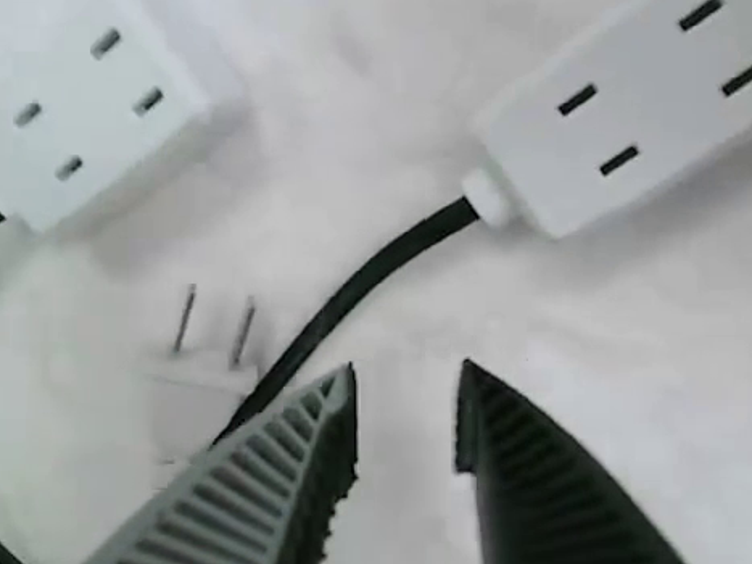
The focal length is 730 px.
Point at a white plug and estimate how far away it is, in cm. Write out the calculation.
Pixel: (694, 65)
Endpoints: (573, 41), (678, 178)
Span in the image = sqrt((678 - 573)^2 + (178 - 41)^2) = 173 px
True span ≈ 2.8 cm
Depth = focal length * true span / span in the image = 730 * 2.8 / 173 = 11.8 cm
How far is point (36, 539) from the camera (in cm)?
17.8
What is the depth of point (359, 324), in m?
0.146
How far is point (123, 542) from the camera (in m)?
0.091
